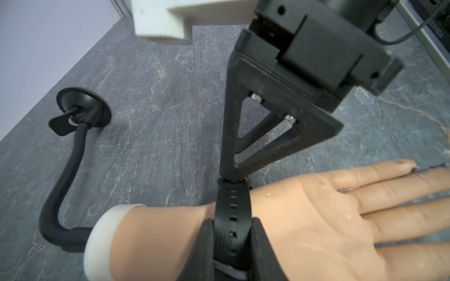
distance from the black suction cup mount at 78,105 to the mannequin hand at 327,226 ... 30 cm
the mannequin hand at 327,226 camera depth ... 10 cm
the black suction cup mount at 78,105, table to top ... 7 cm
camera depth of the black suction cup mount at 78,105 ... 21 cm
